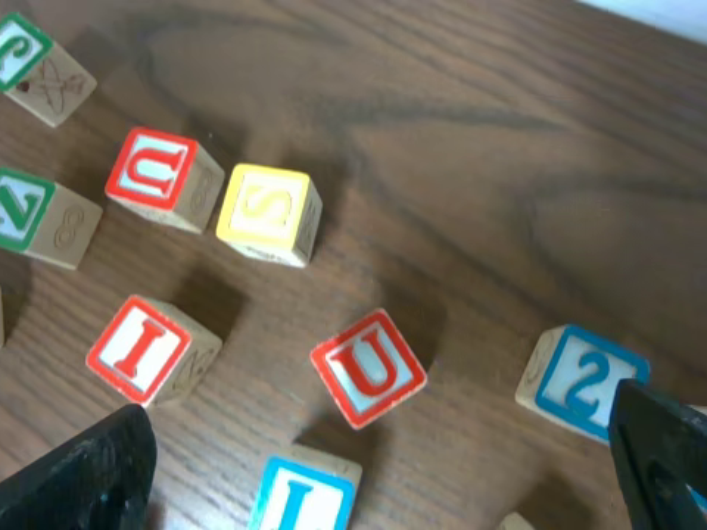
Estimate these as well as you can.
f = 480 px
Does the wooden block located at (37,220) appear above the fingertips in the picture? yes
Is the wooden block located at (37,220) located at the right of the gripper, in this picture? no
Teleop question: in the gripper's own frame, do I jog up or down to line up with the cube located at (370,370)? down
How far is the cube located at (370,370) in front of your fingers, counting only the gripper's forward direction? 5.9 centimeters
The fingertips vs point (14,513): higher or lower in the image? higher
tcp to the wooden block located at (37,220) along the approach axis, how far 10.1 centimeters
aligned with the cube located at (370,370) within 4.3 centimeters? yes
